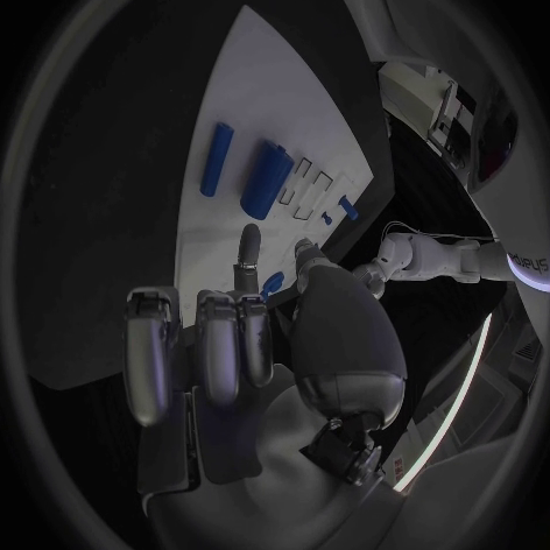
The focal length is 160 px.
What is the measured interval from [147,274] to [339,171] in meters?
0.305

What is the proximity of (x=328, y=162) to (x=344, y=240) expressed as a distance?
37.6 cm

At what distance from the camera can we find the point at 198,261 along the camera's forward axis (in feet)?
0.562

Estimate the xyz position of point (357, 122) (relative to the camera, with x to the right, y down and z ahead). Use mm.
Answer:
(121, -178, 170)

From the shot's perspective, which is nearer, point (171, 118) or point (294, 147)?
point (171, 118)

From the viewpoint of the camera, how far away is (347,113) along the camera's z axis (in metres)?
0.151

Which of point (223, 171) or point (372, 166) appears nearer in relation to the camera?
point (223, 171)

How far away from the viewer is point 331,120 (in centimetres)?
14.9

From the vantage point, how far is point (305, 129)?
0.142m

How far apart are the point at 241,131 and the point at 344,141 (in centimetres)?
16.0

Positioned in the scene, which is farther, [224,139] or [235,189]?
[235,189]

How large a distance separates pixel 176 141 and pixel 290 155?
118mm

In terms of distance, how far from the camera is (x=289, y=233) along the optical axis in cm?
27.4

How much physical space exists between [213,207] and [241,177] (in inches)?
1.49

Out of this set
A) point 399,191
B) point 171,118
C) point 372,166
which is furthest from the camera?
point 399,191

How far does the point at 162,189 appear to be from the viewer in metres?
0.106

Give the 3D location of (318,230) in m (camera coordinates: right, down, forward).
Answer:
(0.096, -0.079, 0.333)

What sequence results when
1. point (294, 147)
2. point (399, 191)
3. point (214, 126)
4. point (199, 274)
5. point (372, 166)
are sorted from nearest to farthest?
point (214, 126)
point (294, 147)
point (199, 274)
point (372, 166)
point (399, 191)

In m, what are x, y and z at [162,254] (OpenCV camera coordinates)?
(-0.126, -0.018, 0.149)

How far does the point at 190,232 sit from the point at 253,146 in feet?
0.311

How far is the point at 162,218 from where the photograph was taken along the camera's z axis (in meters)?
0.123

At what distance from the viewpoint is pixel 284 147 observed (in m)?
0.146

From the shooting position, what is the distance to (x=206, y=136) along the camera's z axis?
0.318ft
